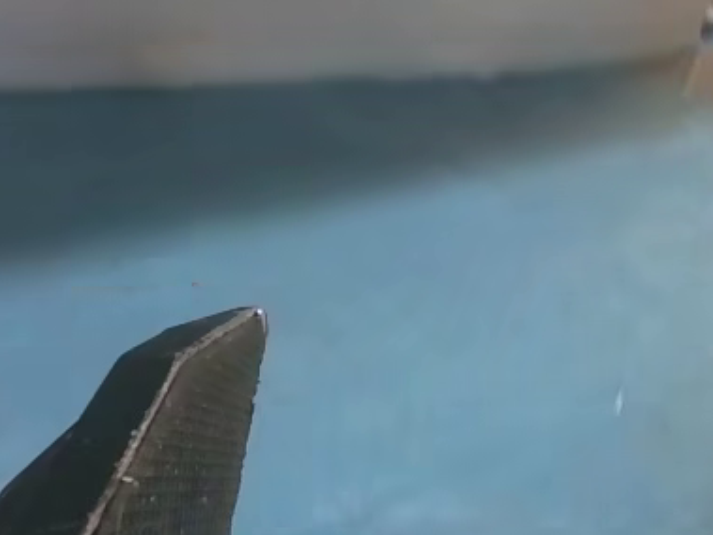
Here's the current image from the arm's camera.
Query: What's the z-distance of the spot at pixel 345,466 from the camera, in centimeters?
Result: 24
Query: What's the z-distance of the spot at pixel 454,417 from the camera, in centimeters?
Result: 27
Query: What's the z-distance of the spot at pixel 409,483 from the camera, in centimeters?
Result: 24
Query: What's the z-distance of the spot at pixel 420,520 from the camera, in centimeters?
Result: 23
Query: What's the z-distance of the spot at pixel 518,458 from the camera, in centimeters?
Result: 25
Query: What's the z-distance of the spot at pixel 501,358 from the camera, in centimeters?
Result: 30
